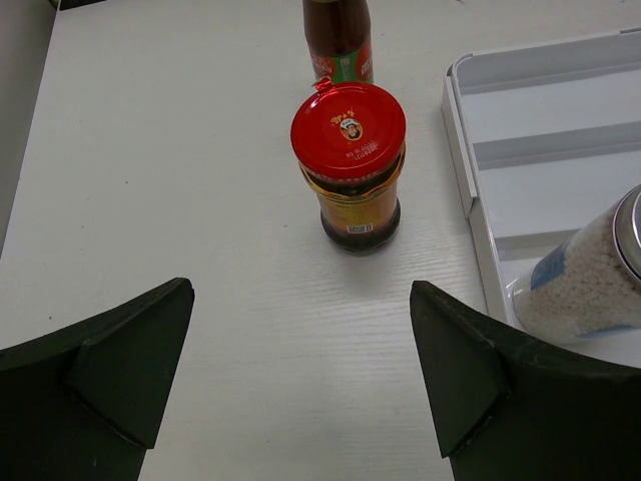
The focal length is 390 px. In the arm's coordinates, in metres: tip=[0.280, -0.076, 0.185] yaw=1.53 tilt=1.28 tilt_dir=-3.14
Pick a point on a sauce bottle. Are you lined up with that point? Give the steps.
Sauce bottle: pixel (337, 24)
Going straight down, the gripper lands at: (337, 350)
Offset right in the picture ≈ 0.012 m
Offset up in the picture ≈ 0.217 m
Picture right, in the arm's axes = (cos(yaw), sin(yaw)) = (cos(1.53), sin(1.53)) = (0.041, 0.999)
Picture up, in the arm's axes = (-sin(yaw), cos(yaw)) = (-0.999, 0.041)
Move = offset right × picture right + offset up × picture up = 0.012 × (0.041, 0.999) + 0.217 × (-0.999, 0.041) = (-0.216, 0.021) m
Target = tip + move = (0.280, -0.076) + (-0.216, 0.021) = (0.064, -0.055) m
Distance to move = √((-0.216)² + 0.021²) = 0.217 m
Lined up (within 0.02 m)? 0.217 ≥ 0.02, so no
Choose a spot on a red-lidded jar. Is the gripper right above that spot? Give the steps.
Red-lidded jar: pixel (348, 129)
Going straight down, the gripper lands at: (337, 350)
Offset right in the picture ≈ 0.019 m
Offset up in the picture ≈ 0.102 m
Picture right, in the arm's axes = (cos(yaw), sin(yaw)) = (cos(1.53), sin(1.53)) = (0.041, 0.999)
Picture up, in the arm's axes = (-sin(yaw), cos(yaw)) = (-0.999, 0.041)
Move = offset right × picture right + offset up × picture up = 0.019 × (0.041, 0.999) + 0.102 × (-0.999, 0.041) = (-0.101, 0.023) m
Target = tip + move = (0.280, -0.076) + (-0.101, 0.023) = (0.179, -0.053) m
Distance to move = √((-0.101)² + 0.023²) = 0.104 m
Lined up (within 0.02 m)? 0.104 ≥ 0.02, so no
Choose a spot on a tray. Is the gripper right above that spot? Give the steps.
Tray: pixel (542, 117)
Going straight down, the gripper lands at: (337, 350)
Offset right in the picture ≈ 0.184 m
Offset up in the picture ≈ 0.193 m
Picture right, in the arm's axes = (cos(yaw), sin(yaw)) = (cos(1.53), sin(1.53)) = (0.041, 0.999)
Picture up, in the arm's axes = (-sin(yaw), cos(yaw)) = (-0.999, 0.041)
Move = offset right × picture right + offset up × picture up = 0.184 × (0.041, 0.999) + 0.193 × (-0.999, 0.041) = (-0.185, 0.192) m
Target = tip + move = (0.280, -0.076) + (-0.185, 0.192) = (0.095, 0.116) m
Distance to move = √((-0.185)² + 0.192²) = 0.267 m
Lined up (within 0.02 m)? 0.267 ≥ 0.02, so no
